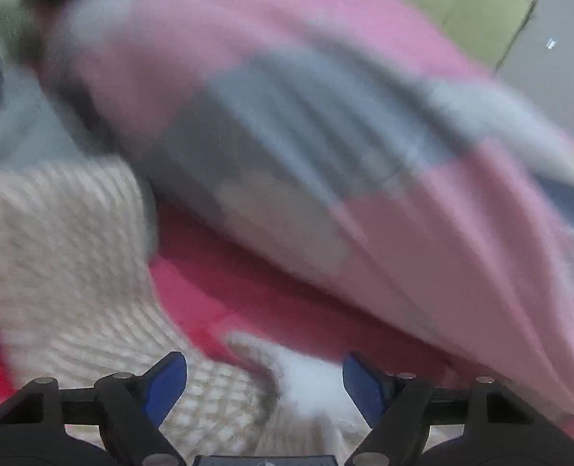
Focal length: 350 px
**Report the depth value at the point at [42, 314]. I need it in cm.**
16.4 cm

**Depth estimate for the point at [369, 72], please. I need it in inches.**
8.7 in

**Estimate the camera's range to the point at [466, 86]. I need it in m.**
0.213 m

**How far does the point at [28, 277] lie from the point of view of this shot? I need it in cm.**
15.7 cm

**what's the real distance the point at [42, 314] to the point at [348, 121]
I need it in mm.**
218 mm

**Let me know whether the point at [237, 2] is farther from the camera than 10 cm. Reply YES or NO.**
YES

